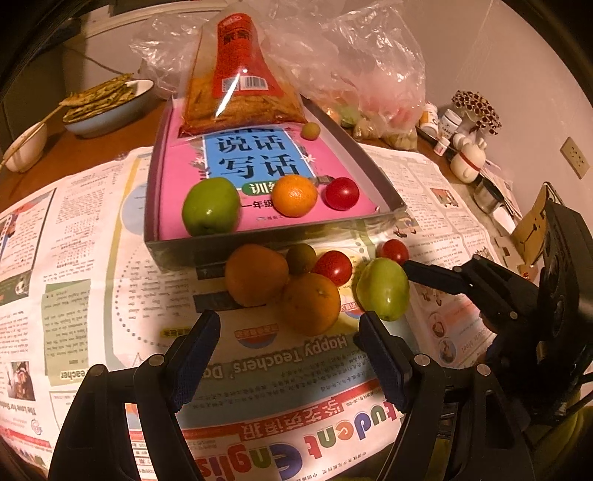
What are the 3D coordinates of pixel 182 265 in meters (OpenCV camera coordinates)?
(-0.082, 0.009, 0.157)

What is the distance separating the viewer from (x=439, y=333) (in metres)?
0.180

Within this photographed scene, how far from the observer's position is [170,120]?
258mm

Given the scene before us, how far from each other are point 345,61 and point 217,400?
422 mm

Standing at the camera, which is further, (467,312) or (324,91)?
(324,91)

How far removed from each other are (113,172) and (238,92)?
18.4 centimetres

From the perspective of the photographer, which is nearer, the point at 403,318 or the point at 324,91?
the point at 403,318

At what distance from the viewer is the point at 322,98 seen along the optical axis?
298 millimetres

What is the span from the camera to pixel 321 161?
0.863 feet

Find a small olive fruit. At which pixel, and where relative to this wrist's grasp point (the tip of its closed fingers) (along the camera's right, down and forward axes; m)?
[310, 131], offset (0.025, -0.198, 0.144)

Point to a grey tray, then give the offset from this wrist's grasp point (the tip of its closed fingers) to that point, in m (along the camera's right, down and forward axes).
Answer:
(267, 240), offset (-0.017, -0.044, 0.031)

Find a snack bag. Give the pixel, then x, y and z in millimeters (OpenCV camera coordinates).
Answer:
(240, 77), at (-65, -223, 222)

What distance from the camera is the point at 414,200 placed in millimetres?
286

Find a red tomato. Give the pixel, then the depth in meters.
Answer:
(342, 194), 0.200 meters

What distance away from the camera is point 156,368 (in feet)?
0.213

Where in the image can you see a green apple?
[383, 289]

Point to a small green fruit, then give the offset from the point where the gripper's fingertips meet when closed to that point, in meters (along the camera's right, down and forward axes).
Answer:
[300, 258], offset (0.007, -0.031, 0.040)

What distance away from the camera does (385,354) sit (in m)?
0.080

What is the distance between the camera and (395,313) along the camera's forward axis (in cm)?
15.3

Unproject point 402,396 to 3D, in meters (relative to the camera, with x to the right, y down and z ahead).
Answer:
(0.039, 0.050, 0.061)

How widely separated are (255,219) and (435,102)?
0.908m

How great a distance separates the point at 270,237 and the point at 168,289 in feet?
0.281

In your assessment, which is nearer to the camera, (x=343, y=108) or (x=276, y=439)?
(x=276, y=439)
